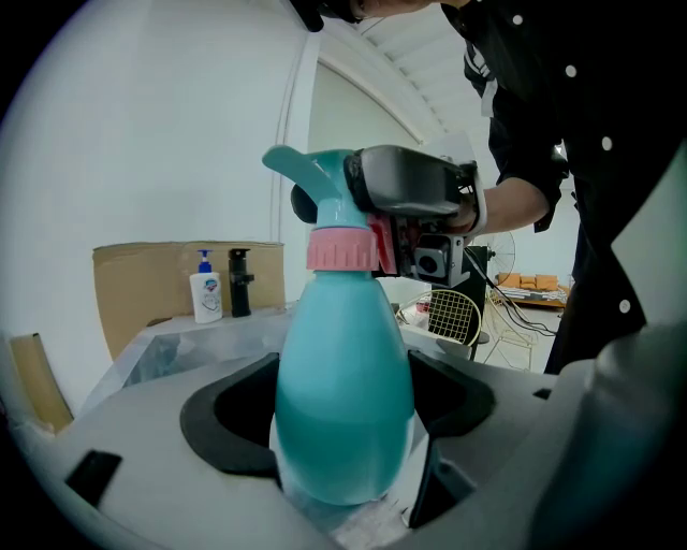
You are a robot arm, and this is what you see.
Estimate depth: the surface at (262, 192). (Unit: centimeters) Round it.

50

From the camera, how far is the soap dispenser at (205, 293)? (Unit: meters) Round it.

0.31

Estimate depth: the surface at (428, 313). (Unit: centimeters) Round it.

118

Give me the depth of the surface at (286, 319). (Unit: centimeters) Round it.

42

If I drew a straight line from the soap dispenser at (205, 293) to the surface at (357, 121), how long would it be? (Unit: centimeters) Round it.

145

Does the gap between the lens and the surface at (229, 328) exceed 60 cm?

No.

